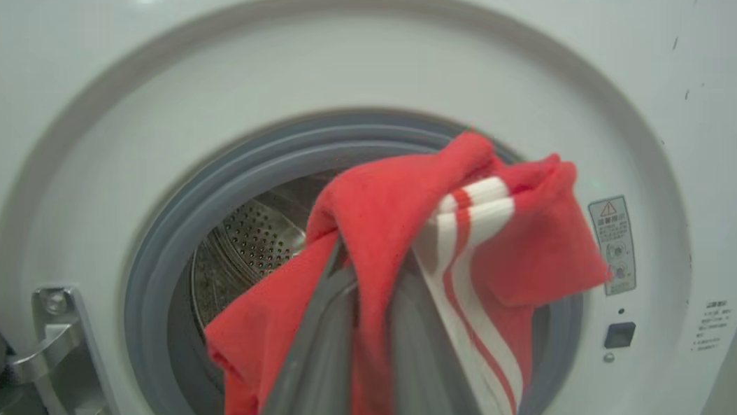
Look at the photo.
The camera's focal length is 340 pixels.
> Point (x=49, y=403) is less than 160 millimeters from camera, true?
No.
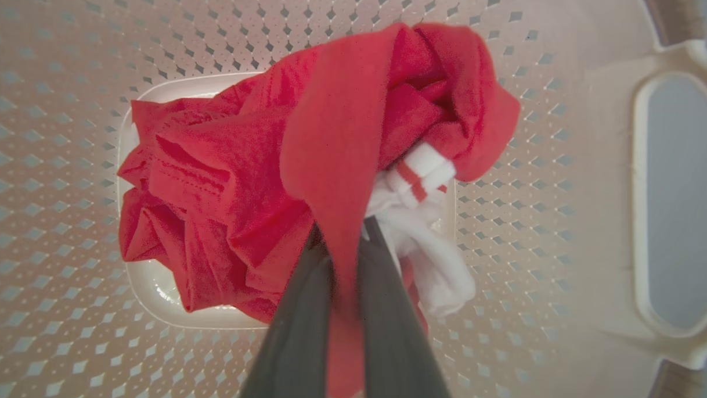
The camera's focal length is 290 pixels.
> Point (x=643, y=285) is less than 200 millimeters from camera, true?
Yes.
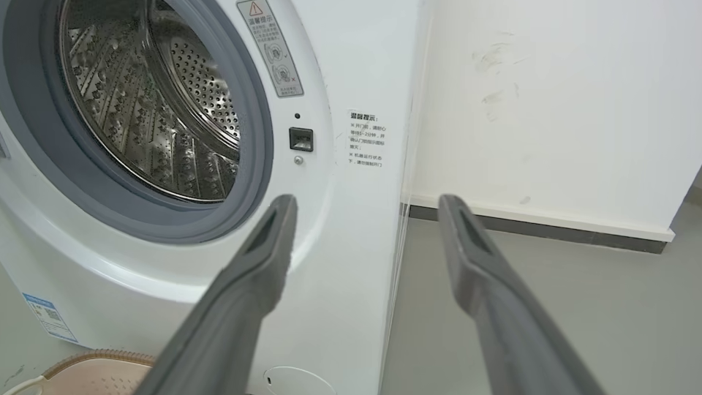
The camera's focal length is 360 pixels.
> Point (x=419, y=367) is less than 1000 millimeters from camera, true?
Yes.
